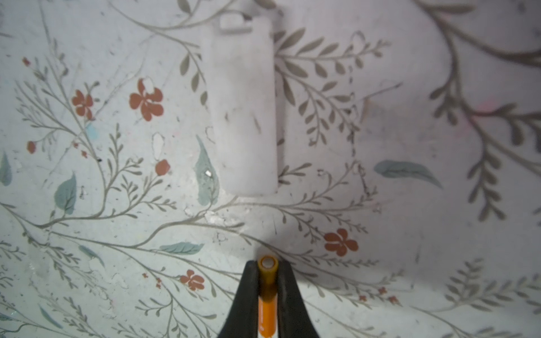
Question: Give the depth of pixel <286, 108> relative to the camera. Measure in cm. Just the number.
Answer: 7.3

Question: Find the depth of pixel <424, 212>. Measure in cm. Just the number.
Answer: 7.5

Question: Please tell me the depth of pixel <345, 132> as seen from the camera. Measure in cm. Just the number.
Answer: 7.1

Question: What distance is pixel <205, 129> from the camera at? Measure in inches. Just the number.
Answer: 3.2

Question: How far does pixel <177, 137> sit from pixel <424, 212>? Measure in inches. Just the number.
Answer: 4.3

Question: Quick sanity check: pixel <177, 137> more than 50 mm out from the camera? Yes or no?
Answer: Yes.

